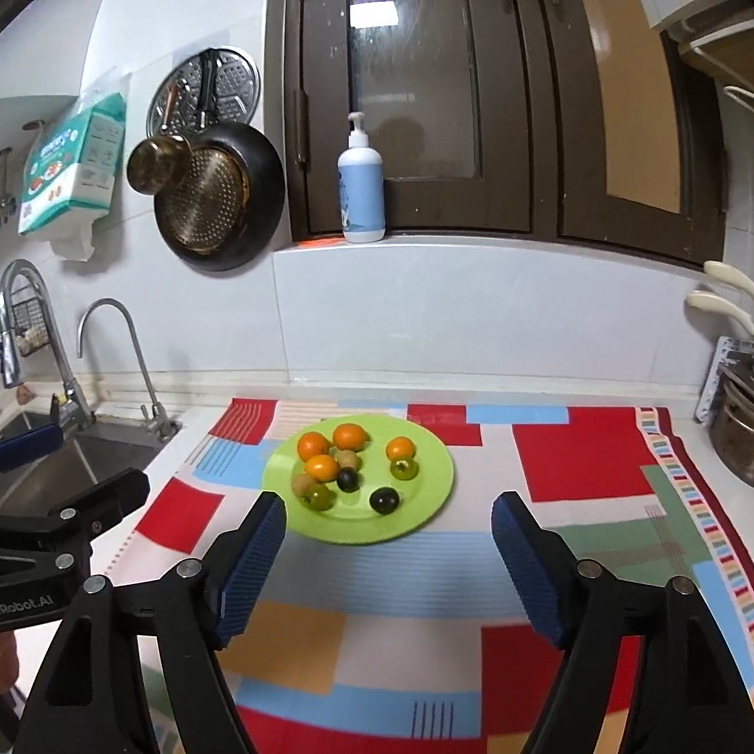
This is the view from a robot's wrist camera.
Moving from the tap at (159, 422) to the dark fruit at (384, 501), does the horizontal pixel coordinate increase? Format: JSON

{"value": "yes"}

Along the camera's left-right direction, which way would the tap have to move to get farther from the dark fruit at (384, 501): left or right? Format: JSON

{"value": "left"}

